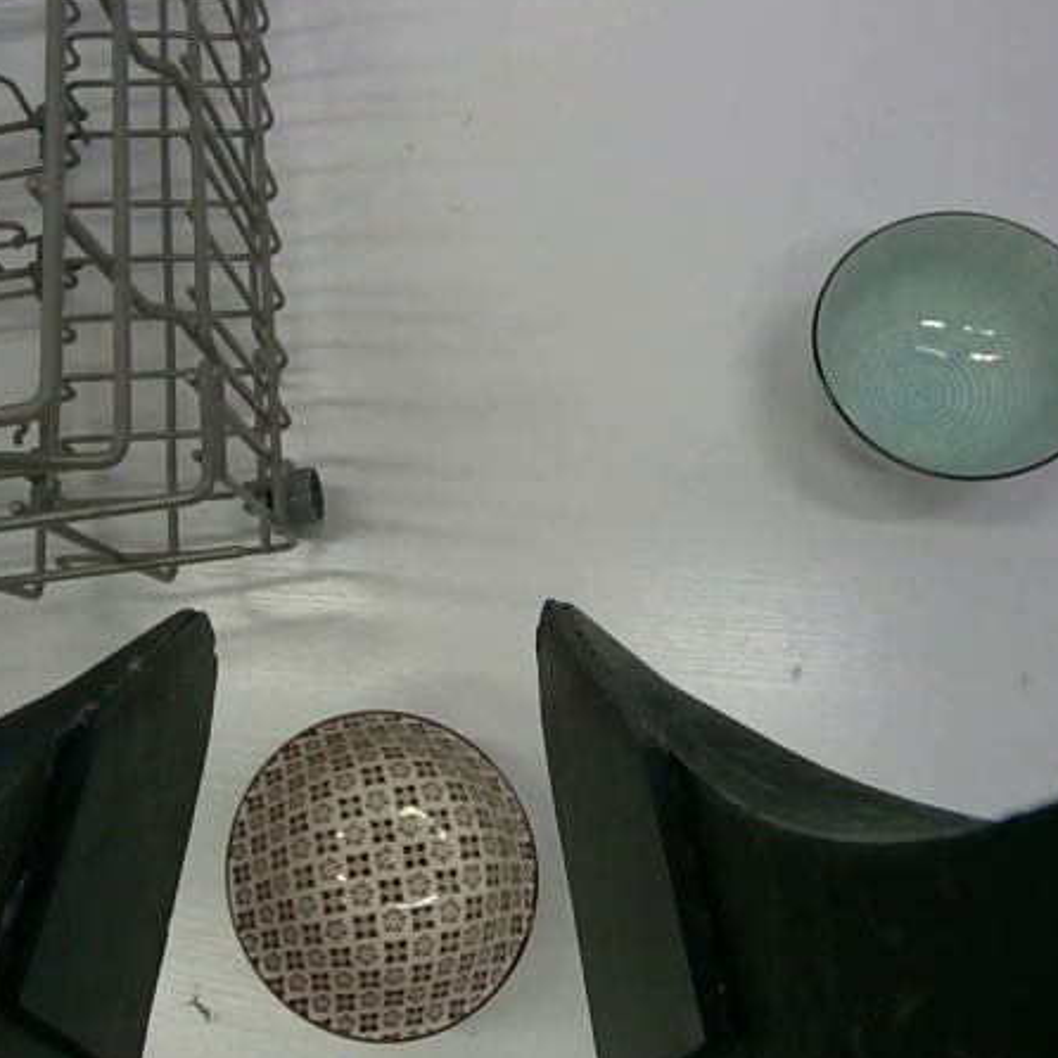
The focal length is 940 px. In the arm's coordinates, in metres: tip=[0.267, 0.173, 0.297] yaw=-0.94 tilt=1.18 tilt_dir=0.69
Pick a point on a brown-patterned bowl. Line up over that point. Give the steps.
Brown-patterned bowl: pixel (385, 878)
Going straight down, the gripper lands at: (489, 736)
Error right in the picture ≈ -0.043 m
Error up in the picture ≈ -0.057 m
Picture right, in the arm's axes = (cos(yaw), sin(yaw)) = (cos(-0.94), sin(-0.94)) = (0.590, -0.808)
Picture up, in the arm's axes = (-sin(yaw), cos(yaw)) = (0.808, 0.590)
Move = error right · picture right + error up · picture up = -0.043 · (0.590, -0.808) + (-0.057) · (0.808, 0.590) = (-0.071, 0.001) m
Target = tip + move = (0.267, 0.173) + (-0.071, 0.001) = (0.196, 0.174) m
Distance to move = √((-0.071)² + 0.001²) = 0.071 m
Lined up before moving (within 0.02 m)? 0.071 ≥ 0.02, so no
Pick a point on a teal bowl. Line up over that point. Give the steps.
Teal bowl: pixel (964, 335)
Going straight down, the gripper lands at: (489, 736)
Error right in the picture ≈ 0.211 m
Error up in the picture ≈ 0.159 m
Picture right, in the arm's axes = (cos(yaw), sin(yaw)) = (cos(-0.94), sin(-0.94)) = (0.590, -0.808)
Picture up, in the arm's axes = (-sin(yaw), cos(yaw)) = (0.808, 0.590)
Move = error right · picture right + error up · picture up = 0.211 · (0.590, -0.808) + 0.159 · (0.808, 0.590) = (0.253, -0.077) m
Target = tip + move = (0.267, 0.173) + (0.253, -0.077) = (0.520, 0.096) m
Distance to move = √(0.253² + (-0.077)²) = 0.264 m
Lined up before moving (within 0.02 m)? 0.264 ≥ 0.02, so no
